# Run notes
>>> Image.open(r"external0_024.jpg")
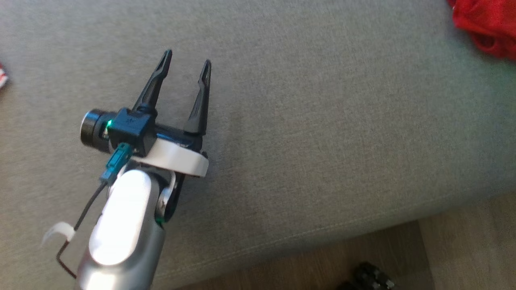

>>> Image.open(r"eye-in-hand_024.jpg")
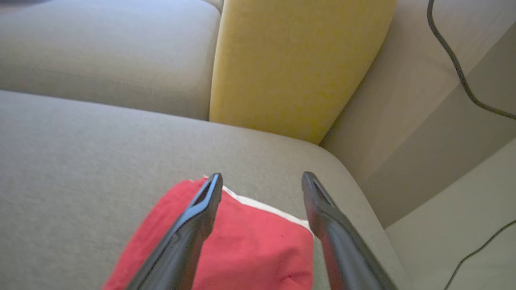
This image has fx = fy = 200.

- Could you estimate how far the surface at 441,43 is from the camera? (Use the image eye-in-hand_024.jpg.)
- 293 mm.
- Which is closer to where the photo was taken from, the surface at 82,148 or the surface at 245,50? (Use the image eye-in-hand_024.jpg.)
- The surface at 82,148.
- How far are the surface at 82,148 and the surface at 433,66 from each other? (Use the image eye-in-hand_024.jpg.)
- 538 mm.
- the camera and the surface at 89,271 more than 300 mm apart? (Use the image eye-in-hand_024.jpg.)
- Nope.
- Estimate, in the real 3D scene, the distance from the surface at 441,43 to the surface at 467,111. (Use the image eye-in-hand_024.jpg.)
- 114 mm.
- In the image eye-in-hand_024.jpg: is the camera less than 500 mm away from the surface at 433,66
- Yep.
